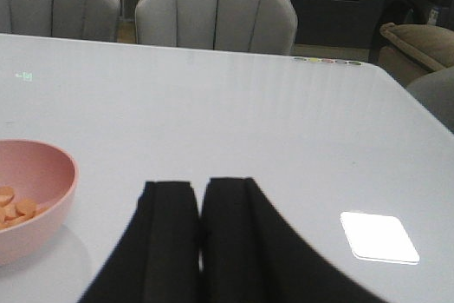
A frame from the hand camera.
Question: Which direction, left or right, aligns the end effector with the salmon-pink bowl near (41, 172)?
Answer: Left.

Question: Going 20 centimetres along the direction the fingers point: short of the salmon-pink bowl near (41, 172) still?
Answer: Yep.

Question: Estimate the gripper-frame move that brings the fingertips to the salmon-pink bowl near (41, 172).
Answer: Left: 14.2 centimetres, down: 13.5 centimetres, forward: 24.7 centimetres.

